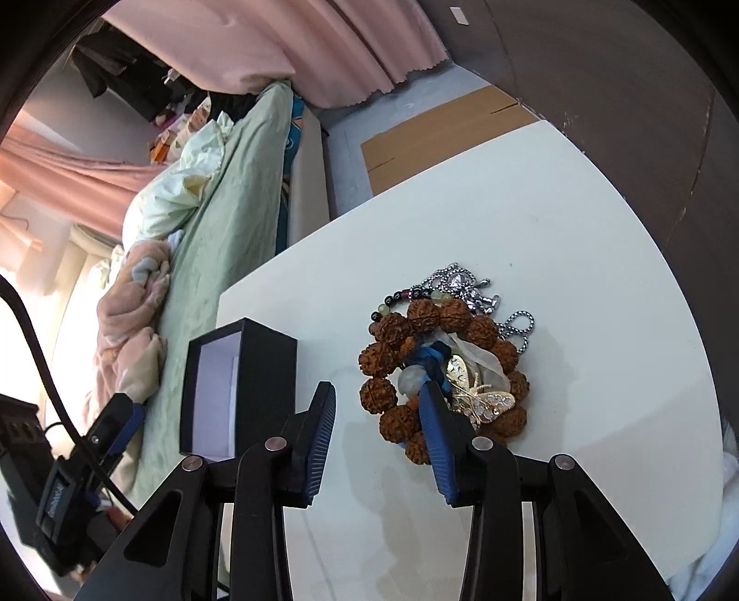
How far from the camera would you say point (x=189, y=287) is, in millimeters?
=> approx. 461 mm
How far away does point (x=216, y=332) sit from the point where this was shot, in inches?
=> approx. 9.1 in
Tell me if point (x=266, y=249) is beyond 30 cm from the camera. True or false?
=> true
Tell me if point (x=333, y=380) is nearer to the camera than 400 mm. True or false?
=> true
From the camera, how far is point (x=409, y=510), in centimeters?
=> approx. 14.9 cm
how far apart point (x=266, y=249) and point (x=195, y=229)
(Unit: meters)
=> approx. 0.251 m
